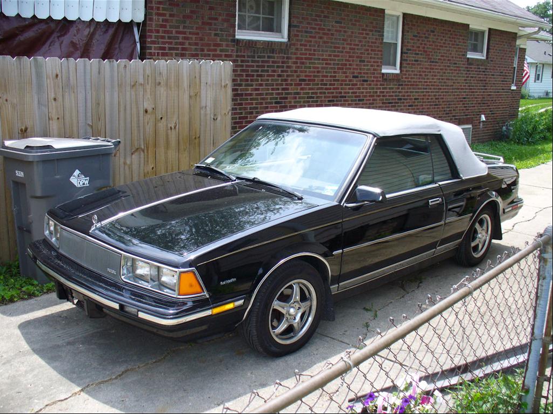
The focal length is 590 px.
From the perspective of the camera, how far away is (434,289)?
5676 mm

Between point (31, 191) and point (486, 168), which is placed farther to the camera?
point (486, 168)

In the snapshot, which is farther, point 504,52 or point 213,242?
point 504,52

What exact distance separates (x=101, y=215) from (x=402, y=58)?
9378mm

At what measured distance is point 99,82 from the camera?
20.0ft

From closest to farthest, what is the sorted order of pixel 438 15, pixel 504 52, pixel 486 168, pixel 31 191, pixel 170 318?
pixel 170 318, pixel 31 191, pixel 486 168, pixel 438 15, pixel 504 52

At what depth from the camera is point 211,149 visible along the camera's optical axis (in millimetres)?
7207

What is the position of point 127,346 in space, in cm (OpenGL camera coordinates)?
(-108, -102, -430)

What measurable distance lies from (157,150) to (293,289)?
3141 mm

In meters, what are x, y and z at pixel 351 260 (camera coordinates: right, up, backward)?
(0.58, -0.42, -4.59)

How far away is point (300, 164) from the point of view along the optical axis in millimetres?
4906

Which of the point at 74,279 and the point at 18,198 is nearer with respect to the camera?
the point at 74,279

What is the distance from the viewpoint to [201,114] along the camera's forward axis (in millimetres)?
7027

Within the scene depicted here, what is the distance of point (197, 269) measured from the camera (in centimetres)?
357

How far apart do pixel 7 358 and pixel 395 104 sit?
385 inches

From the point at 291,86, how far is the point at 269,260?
639 cm

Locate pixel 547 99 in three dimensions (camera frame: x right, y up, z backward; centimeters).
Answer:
(2379, 950, -5189)

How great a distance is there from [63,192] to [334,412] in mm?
3152

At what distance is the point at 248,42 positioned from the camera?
29.4 ft

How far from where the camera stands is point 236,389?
3760 mm

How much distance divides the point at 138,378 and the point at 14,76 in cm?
324

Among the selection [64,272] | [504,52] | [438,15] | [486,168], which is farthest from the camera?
[504,52]

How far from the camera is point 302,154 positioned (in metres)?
4.97
